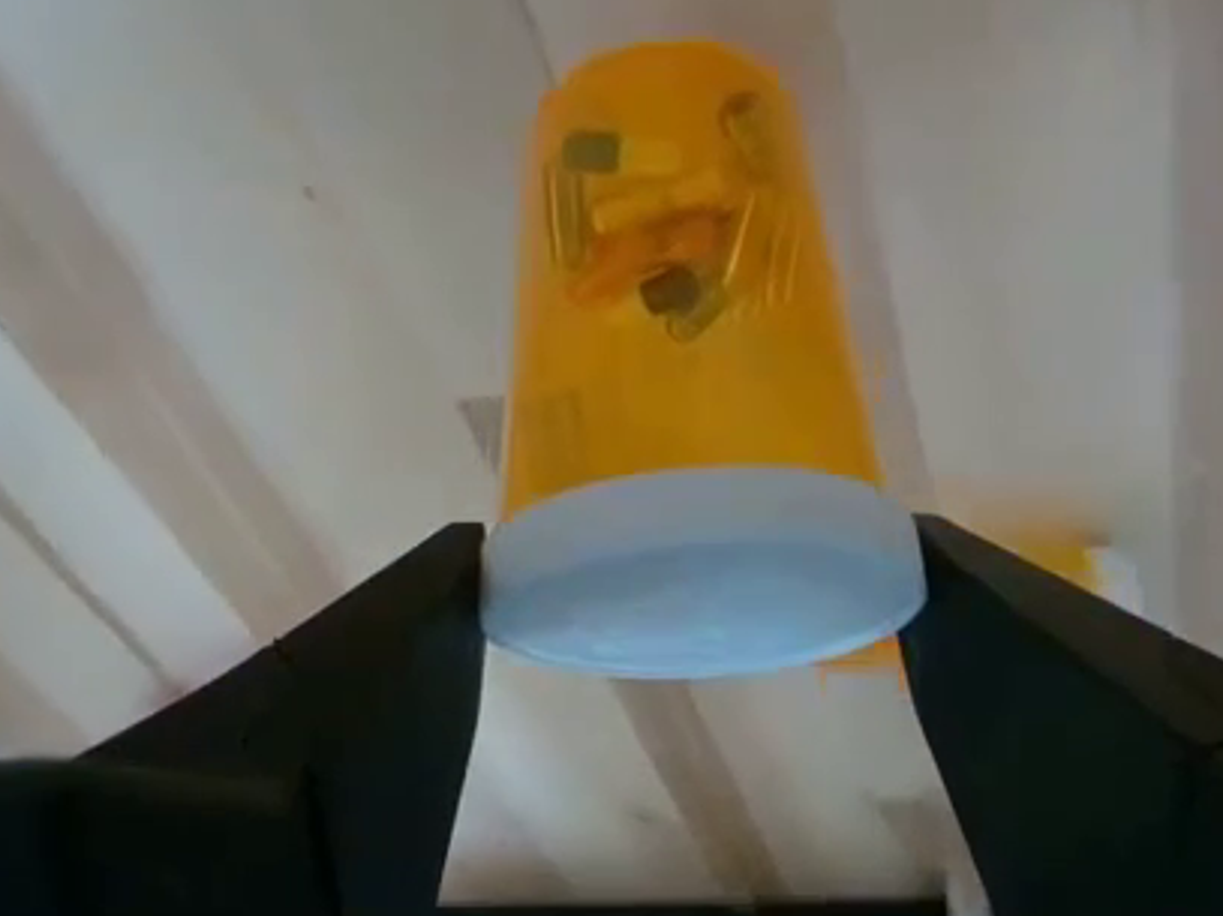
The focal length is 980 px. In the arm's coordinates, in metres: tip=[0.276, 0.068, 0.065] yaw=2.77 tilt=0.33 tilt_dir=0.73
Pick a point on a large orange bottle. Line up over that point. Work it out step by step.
Large orange bottle: pixel (683, 271)
Spot straight below the gripper: (692, 562)
Gap right in the image ≈ -0.004 m
Gap up in the image ≈ 0.030 m
Image right, in the arm's axes = (cos(yaw), sin(yaw)) = (cos(2.77), sin(2.77)) = (-0.932, 0.363)
Image up, in the arm's axes = (-sin(yaw), cos(yaw)) = (-0.363, -0.932)
Move = gap right * image right + gap up * image up = -0.004 * (-0.932, 0.363) + 0.030 * (-0.363, -0.932) = (-0.007, -0.029) m
New position = tip + move = (0.276, 0.068) + (-0.007, -0.029) = (0.269, 0.039) m
Distance to move = sqrt((-0.007)^2 + (-0.029)^2) = 0.030 m
Lined up before the move (within 0.02 m)? 0.030 >= 0.02, so no
